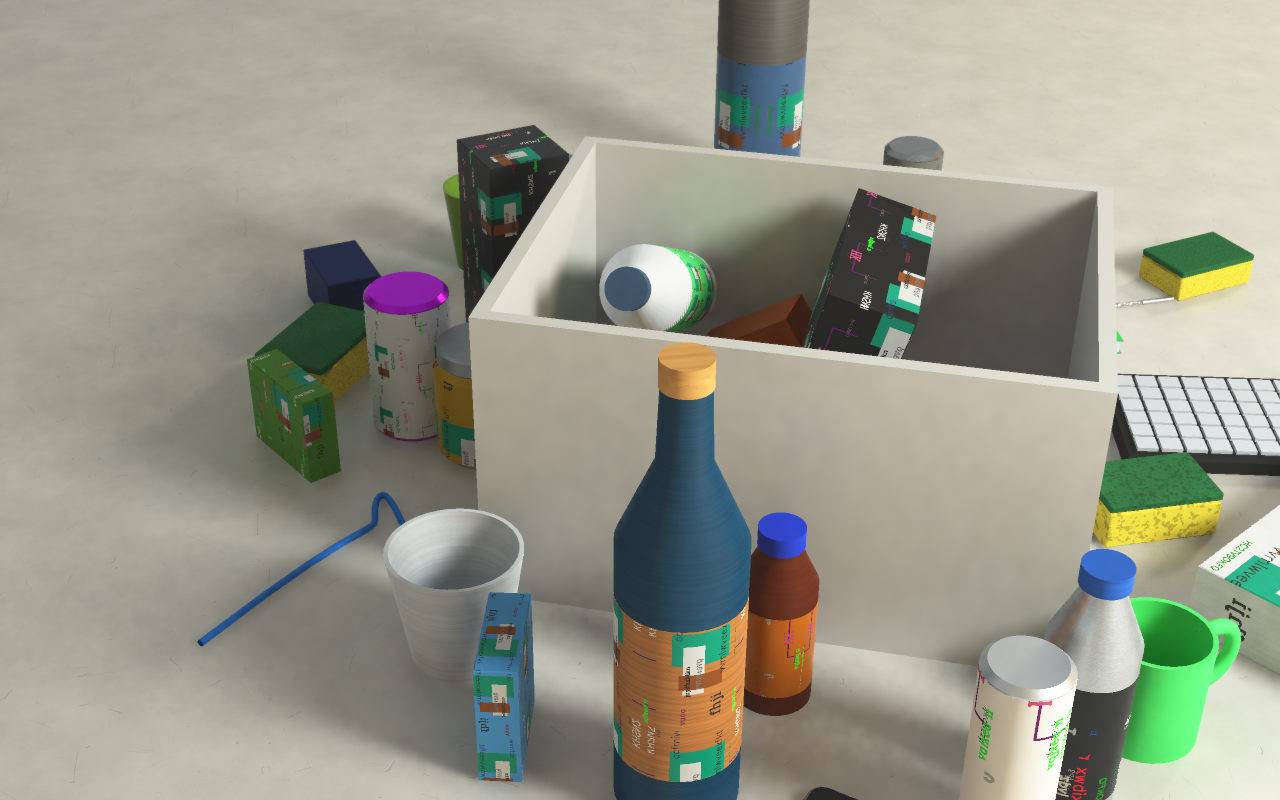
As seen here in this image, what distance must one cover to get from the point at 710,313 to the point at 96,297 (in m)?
0.58

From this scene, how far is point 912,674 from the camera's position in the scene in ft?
3.70

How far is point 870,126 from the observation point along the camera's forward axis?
1923 mm

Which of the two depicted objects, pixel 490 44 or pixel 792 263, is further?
pixel 490 44

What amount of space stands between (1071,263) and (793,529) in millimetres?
381

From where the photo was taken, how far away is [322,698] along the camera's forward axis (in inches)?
43.45

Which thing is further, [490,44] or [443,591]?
[490,44]

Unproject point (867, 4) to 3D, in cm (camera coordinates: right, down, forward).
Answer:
(30.3, -52.7, 228.0)

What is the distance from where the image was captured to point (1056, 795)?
100.7cm

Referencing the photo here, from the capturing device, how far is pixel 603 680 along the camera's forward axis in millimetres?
1121

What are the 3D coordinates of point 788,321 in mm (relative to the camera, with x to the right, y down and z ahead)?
(111, -59, 1282)

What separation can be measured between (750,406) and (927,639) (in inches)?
8.11

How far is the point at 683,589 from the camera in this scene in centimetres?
91.3

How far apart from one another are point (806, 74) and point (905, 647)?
1073 mm

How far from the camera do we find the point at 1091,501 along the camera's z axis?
3.450ft

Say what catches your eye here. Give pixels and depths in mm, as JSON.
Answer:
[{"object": "mug", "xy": [1174, 689], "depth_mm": 1027}]

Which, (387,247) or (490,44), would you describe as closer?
(387,247)

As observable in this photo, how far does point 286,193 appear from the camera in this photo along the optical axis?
1.76 m
